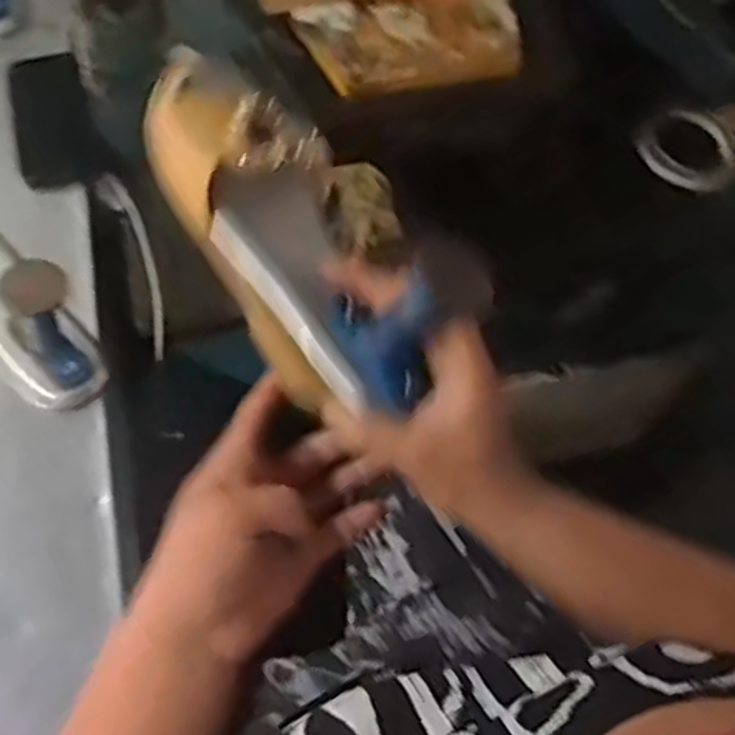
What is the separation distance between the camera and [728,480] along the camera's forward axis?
1.33 metres

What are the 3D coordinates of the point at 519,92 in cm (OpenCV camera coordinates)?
(13.2, -24.2, 77.1)

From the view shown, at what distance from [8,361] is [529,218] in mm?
491

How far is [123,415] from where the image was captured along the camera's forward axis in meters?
0.65

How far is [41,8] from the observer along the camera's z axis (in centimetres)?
81.8

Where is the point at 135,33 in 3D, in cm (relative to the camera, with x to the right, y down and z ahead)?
(-18.0, -25.9, 64.9)

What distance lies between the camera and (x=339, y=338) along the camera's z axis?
481mm

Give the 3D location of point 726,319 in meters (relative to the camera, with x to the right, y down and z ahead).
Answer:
(0.474, -0.065, 1.202)

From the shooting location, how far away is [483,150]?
2.613ft

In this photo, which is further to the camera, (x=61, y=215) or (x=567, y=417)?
(x=567, y=417)

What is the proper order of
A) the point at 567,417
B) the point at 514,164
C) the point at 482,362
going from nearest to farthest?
the point at 482,362 < the point at 514,164 < the point at 567,417

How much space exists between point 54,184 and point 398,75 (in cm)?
31.7

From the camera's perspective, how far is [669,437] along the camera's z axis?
1338 mm

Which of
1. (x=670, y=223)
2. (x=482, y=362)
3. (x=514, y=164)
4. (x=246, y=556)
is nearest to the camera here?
(x=246, y=556)

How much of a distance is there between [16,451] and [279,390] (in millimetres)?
233

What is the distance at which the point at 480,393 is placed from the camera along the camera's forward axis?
466 mm

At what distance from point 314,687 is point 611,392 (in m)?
0.83

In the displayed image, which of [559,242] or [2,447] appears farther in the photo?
[559,242]

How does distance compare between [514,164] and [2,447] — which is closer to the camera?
[2,447]

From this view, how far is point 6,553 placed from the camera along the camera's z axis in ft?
1.81

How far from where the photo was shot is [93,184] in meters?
0.74

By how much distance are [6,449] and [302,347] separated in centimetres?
25.5

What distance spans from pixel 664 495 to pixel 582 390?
0.677ft
